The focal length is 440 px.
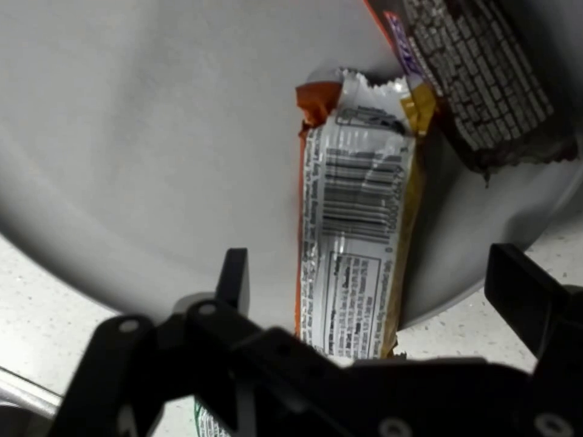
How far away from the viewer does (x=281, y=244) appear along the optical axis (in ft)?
0.652

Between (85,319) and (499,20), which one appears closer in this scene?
(499,20)

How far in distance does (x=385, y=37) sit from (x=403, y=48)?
1.6 cm

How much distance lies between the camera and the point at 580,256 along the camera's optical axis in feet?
0.583

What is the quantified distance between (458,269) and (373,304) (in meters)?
0.041

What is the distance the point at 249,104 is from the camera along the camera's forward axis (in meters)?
0.165

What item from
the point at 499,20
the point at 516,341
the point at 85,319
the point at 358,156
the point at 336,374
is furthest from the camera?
the point at 85,319

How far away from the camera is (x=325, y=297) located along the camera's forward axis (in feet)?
0.552

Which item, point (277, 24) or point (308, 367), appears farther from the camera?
point (277, 24)

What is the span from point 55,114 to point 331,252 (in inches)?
5.06

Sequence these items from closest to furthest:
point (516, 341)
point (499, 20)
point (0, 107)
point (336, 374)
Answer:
point (336, 374) → point (499, 20) → point (0, 107) → point (516, 341)

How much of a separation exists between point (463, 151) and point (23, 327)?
281mm

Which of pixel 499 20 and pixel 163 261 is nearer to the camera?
pixel 499 20

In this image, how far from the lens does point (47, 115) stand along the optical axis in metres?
0.184

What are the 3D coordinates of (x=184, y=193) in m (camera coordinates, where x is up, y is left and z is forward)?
(0.011, 0.047, 0.194)

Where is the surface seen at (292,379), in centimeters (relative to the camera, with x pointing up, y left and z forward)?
(-3.0, 0.0, 8.2)

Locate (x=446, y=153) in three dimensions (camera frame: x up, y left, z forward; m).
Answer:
(0.024, -0.056, 0.161)

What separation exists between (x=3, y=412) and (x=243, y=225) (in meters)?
0.326

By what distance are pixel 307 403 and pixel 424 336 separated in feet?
0.509

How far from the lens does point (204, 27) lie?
0.501 ft

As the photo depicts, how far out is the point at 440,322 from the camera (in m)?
0.211

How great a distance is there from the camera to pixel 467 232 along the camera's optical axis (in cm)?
17.1

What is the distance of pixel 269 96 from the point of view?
16.2 centimetres
